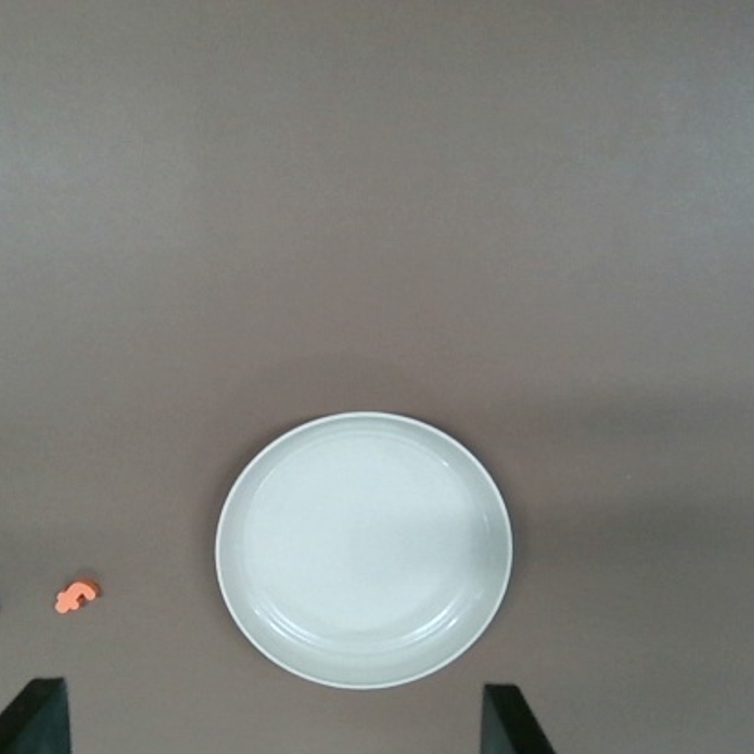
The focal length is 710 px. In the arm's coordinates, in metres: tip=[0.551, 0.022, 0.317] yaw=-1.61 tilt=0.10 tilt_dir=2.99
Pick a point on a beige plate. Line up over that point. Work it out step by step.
Beige plate: at (366, 549)
Spot straight below the gripper: (311, 435)
Error right in the picture ≈ 0.036 m
Error up in the picture ≈ -0.086 m
Picture right, in the arm's axes = (cos(yaw), sin(yaw)) = (cos(-1.61), sin(-1.61)) = (-0.039, -0.999)
Picture up, in the arm's axes = (-sin(yaw), cos(yaw)) = (0.999, -0.039)
Move = error right * picture right + error up * picture up = 0.036 * (-0.039, -0.999) + (-0.086) * (0.999, -0.039) = (-0.087, -0.033) m
Goal = tip + move = (0.551, 0.022) + (-0.087, -0.033) = (0.464, -0.011) m
Distance to move = sqrt((-0.087)^2 + (-0.033)^2) = 0.093 m
Lined up before moving (within 0.02 m)? 0.093 >= 0.02, so no
